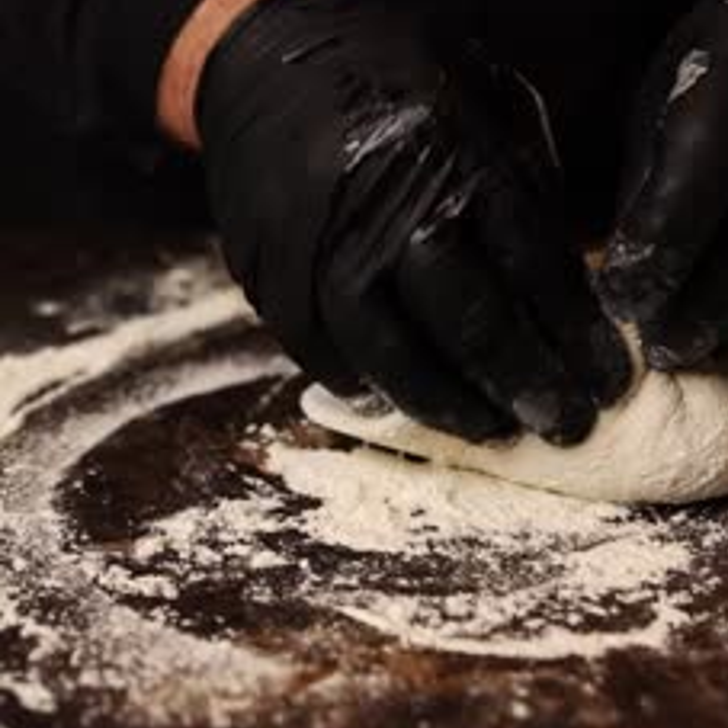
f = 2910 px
Is the black latex glove @ (399, 216)'s width bigger than 0.04 m?
A: Yes
B: No
Answer: A
Checking: how far is the raw dough from my camera right now?
A: 0.20 m
B: 0.85 m
C: 0.41 m
Answer: B
Tell me the distance between the camera and the black latex glove @ (399, 216).
A: 0.82 m
B: 0.49 m
Answer: A
